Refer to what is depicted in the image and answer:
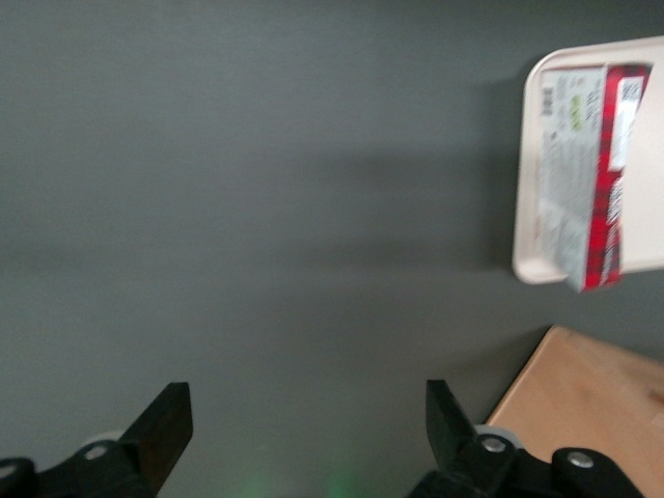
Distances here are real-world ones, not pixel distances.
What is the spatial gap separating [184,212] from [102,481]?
0.399 meters

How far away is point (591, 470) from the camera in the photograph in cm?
9.0

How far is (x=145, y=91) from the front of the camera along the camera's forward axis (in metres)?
0.406

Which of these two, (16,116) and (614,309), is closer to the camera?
(16,116)

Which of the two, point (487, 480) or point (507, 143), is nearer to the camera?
point (487, 480)

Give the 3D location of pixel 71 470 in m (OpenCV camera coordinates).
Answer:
(-0.064, 0.053, 0.098)

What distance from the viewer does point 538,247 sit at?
19.72 inches

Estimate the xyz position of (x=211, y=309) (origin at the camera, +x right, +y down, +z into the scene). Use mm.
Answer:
(-157, 70, 508)

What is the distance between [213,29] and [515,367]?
22.36 inches

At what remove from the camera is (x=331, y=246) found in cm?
48.4

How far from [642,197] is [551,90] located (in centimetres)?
19.3

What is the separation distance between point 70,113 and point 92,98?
0.030 meters

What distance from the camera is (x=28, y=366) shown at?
52.4 cm

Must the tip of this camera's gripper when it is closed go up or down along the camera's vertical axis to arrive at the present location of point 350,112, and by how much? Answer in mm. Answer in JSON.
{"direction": "up", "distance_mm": 203}

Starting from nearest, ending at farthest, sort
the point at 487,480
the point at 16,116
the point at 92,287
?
the point at 487,480 < the point at 16,116 < the point at 92,287

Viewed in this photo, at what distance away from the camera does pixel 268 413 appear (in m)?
0.580

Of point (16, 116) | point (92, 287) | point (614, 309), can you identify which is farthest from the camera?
point (614, 309)

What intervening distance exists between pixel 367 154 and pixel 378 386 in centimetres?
32.7

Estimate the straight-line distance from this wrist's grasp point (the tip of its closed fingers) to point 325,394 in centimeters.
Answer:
43.5

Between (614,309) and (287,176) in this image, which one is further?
(614,309)

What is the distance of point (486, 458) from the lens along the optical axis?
0.320 ft

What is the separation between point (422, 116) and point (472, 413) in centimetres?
44.0

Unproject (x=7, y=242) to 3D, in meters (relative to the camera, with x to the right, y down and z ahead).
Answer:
(-0.374, -0.014, 0.457)

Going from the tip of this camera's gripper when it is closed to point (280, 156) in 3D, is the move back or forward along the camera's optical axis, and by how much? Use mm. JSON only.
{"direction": "forward", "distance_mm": 276}

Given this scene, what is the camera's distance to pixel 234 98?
0.414m

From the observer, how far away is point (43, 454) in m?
0.584

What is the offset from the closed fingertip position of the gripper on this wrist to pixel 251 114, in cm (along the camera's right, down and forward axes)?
(-7.5, -19.9, 25.8)
